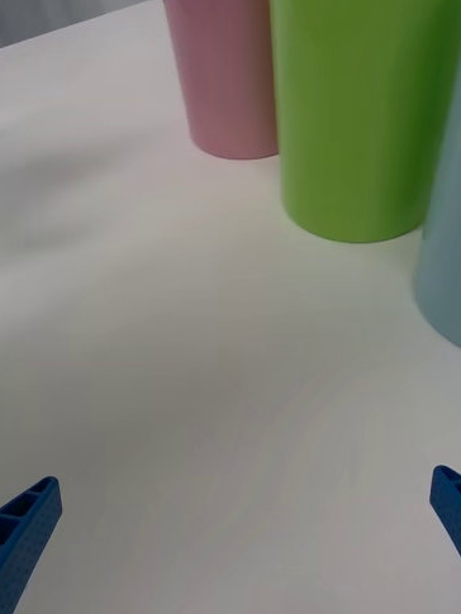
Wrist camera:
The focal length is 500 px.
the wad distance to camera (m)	no wad visible
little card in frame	no
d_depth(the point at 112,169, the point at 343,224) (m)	0.142
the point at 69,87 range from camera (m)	0.752
